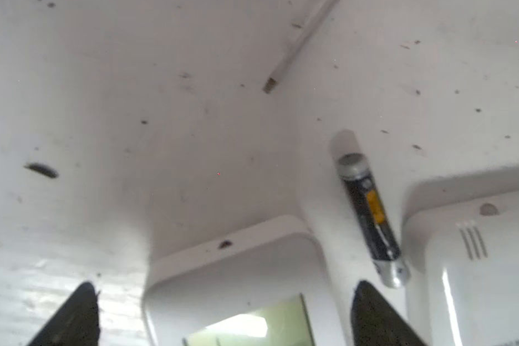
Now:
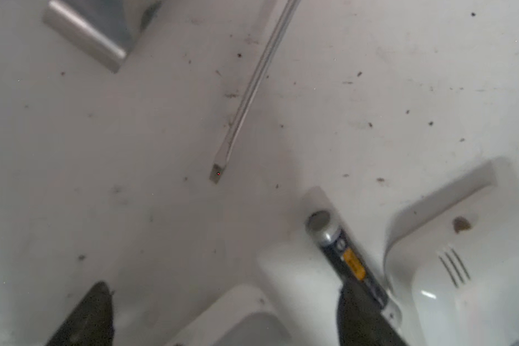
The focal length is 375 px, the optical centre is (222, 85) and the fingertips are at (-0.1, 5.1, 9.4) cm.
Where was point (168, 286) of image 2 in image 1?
[209, 172]
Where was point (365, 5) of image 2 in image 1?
out of view
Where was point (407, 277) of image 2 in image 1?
[422, 240]
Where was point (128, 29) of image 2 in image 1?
out of view
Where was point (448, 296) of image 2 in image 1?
[460, 266]
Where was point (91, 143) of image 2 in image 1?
[174, 30]
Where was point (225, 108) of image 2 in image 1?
[289, 35]
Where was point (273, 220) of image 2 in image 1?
[308, 148]
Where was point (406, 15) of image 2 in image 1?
[475, 0]
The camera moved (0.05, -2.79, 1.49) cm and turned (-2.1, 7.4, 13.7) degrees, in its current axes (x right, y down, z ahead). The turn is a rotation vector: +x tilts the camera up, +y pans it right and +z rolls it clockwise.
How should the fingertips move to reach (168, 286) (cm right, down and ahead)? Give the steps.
Same point in image 1: (209, 172)
Lens distortion: small
With the camera's turn undone = (209, 172) rotated by (2.1, -7.4, -13.7) degrees = (180, 165)
Disparity in y = 165 - 286 = -121 px
Pixels from centre = 165 - 85 = 80 px
Depth = (focal length · move down - pixels from centre · move ahead) / disparity = (375 · (-2.79) - 80 · 1.49) / (-121) = (-1046.25 - 119.2) / (-121) = -1165.45 / (-121) = 9.6 cm
Right of the camera ≈ -1.4 cm
Down from the camera ≈ 4.9 cm
From the fingertips = (right, down, depth) - fingertips = (-1.4, 4.9, 9.6) - (-0.1, 5.1, 9.4) = (-1.3, -0.2, 0.2) cm
Would the fingertips close on that exact spot? yes
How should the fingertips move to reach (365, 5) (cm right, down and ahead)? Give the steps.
Same point in image 1: out of view, so can't triangulate
Depth ≈ 11.4 cm
Right of the camera = (x - centre x) · depth / focal length = (365 - 222) · 11.4 / 375 = 4.3 cm
Down from the camera = (y - centre y) · depth / focal length = (5 - 85) · 11.4 / 375 = -2.4 cm
From the fingertips = (right, down, depth) - fingertips = (4.3, -2.4, 11.4) - (-0.1, 5.1, 9.4) = (4.4, -7.5, 2.0) cm
Would the fingertips close on that exact spot? no
